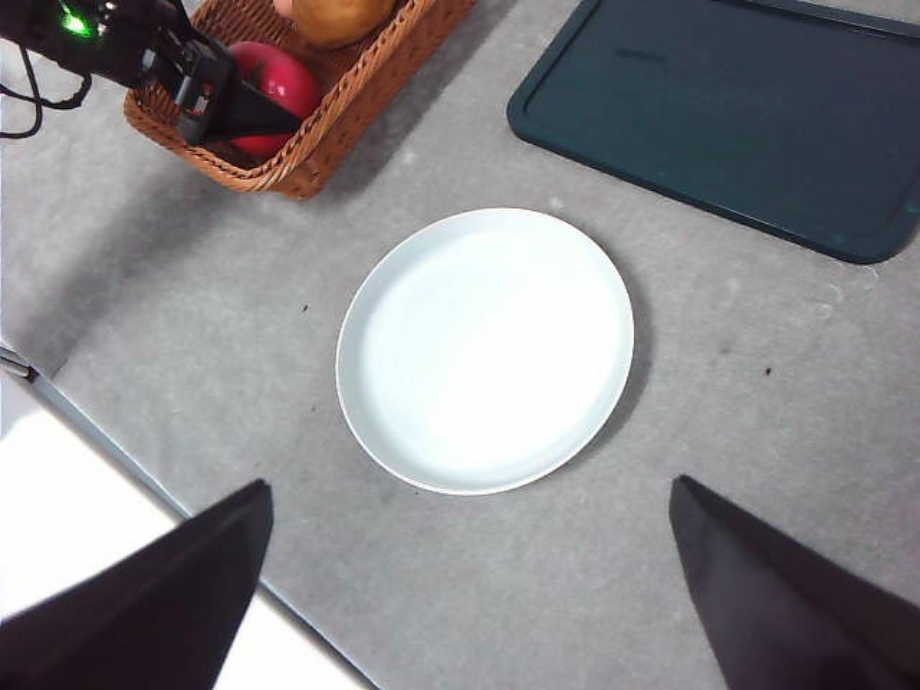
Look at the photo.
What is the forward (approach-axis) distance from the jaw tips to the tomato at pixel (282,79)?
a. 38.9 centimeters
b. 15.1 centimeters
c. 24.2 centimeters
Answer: a
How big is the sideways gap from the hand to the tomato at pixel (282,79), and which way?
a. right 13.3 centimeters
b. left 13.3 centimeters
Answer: b
